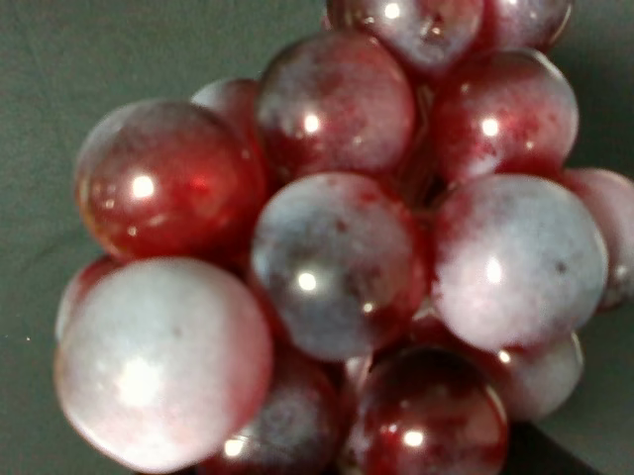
Question: Say the depth of pixel x=588, y=385. (in millimeters)
Answer: Pixel x=588, y=385 sits about 281 millimetres away.

Question: Camera-to-pixel x=252, y=38 range (millimeters)?
Answer: Pixel x=252, y=38 sits about 249 millimetres away.

Question: Along the viewing direction, how far away is pixel x=609, y=43 (millimeters)?
Answer: Looks like 244 millimetres.

Question: dist pixel x=588, y=385 to pixel x=252, y=38 (millimeters)?
Answer: About 217 millimetres apart.

Question: How far does pixel x=611, y=121 lie from the point of view of this shot (millimeters)?
Answer: Depth: 251 millimetres.

Question: depth of pixel x=256, y=47
(in millimeters)
Answer: Roughly 250 millimetres.

Question: At what distance from the camera does pixel x=51, y=162 appear (millimeters)?
Answer: About 265 millimetres.

